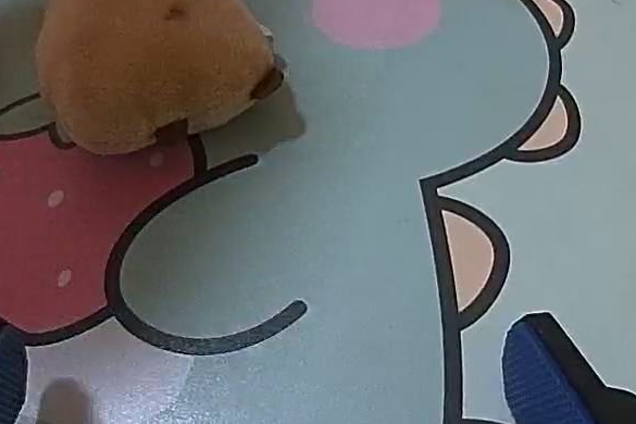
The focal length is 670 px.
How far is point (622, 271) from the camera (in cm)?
12.5
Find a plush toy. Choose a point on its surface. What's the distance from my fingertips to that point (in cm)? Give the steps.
Where the fingertips would meet: pixel (267, 324), depth: about 12.9 cm
Plush toy: pixel (140, 55), depth: about 13.9 cm
Forward = object depth - fingertip depth = 13.9 - 12.9 = 1.0 cm
Right of the fingertips: about -2.7 cm
Down from the fingertips: about -5.4 cm
Straight-line distance = sqrt(forward^2 + right^2 + down^2) = sqrt(1.0^2 + (-2.7)^2 + (-5.4)^2) = 6.1 cm
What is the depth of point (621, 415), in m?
0.077
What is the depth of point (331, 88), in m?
0.167
